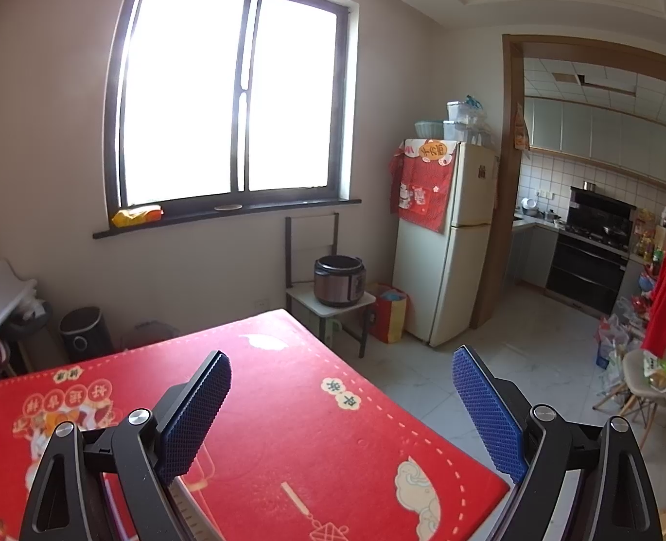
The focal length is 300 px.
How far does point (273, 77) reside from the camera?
144.4cm

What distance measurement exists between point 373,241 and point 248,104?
123.3 centimetres

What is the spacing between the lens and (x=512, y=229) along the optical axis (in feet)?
7.185

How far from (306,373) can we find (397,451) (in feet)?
0.929

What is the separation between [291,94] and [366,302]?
1307 mm

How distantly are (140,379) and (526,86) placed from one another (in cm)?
385.3

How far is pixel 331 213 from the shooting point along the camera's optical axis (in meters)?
1.820

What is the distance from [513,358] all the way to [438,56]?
239.0cm

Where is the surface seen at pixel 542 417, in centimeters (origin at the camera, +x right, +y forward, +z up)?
(6.3, 6.6, -4.4)

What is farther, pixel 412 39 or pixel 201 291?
pixel 412 39

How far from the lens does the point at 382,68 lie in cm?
168.1

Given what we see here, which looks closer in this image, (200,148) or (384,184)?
(200,148)

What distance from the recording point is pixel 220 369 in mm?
110

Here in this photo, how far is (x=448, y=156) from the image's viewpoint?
155.6 centimetres

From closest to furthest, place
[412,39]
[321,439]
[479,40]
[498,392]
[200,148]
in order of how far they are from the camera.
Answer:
[498,392]
[321,439]
[200,148]
[479,40]
[412,39]

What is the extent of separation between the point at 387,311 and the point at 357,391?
1397 mm

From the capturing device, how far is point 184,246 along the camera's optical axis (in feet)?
4.401

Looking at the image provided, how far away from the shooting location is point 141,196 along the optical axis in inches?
49.17

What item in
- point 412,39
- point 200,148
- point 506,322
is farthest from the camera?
point 506,322

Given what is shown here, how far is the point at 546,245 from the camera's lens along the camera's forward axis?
8.867ft

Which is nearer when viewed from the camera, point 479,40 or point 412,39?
point 479,40

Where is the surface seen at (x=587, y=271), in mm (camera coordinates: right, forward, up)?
(2660, 2319, -3)

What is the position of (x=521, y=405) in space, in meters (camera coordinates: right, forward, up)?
(0.061, 0.076, -0.044)
